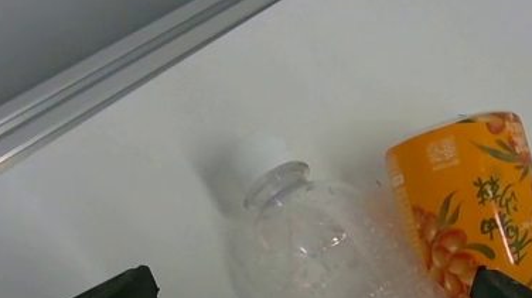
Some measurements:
[request] For someone facing the lens head-on, which arm, right or left, could reach the orange bottle at pixel <464, 184> without crossing their body?
[reply] Left.
[request] Were the photo reflected across its horizontal midline, where would the orange bottle at pixel <464, 184> end up, right or left?
[reply] Right.
